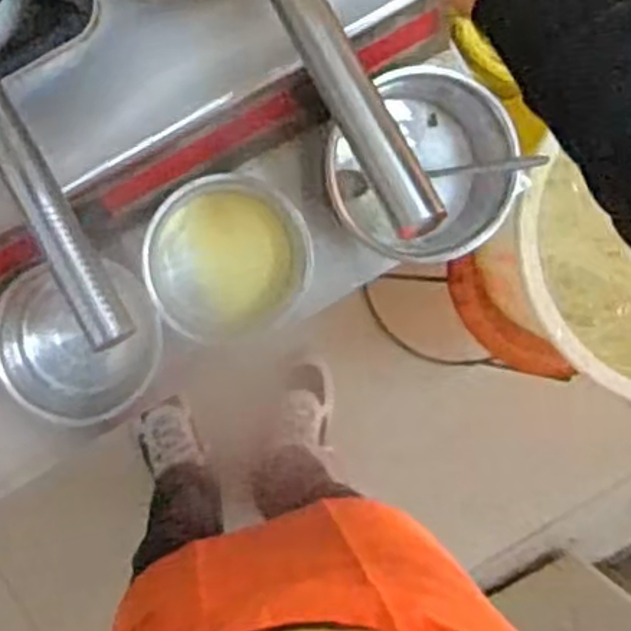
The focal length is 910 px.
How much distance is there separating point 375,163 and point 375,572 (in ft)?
1.299

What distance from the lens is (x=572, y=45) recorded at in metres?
0.444

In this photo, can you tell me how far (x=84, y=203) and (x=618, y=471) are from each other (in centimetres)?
124.9

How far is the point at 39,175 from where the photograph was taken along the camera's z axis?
1.874 ft

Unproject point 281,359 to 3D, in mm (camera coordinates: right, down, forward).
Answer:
(-52, 64, 1357)

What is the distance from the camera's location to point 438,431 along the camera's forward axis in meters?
1.639

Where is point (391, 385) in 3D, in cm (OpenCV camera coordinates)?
(12.8, 11.9, 160.2)

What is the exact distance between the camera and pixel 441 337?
161.3 centimetres

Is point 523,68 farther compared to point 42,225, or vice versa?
point 42,225

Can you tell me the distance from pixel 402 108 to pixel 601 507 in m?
1.109

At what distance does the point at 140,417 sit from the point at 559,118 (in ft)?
3.915

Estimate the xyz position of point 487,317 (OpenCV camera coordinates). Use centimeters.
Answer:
(21.9, 0.1, 119.3)

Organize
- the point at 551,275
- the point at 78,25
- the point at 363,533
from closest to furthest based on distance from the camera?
the point at 78,25 → the point at 363,533 → the point at 551,275

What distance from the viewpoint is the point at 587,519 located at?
1.671 metres

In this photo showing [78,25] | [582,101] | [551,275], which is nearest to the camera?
[582,101]

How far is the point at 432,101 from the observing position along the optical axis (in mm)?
801

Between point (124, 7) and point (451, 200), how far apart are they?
0.314 m

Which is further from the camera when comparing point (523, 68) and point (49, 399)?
point (49, 399)

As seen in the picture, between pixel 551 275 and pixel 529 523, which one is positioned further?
pixel 529 523

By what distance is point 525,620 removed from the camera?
1434mm

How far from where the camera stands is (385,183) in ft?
1.736

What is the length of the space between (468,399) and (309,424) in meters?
0.390

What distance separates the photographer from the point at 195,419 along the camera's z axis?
152.2cm
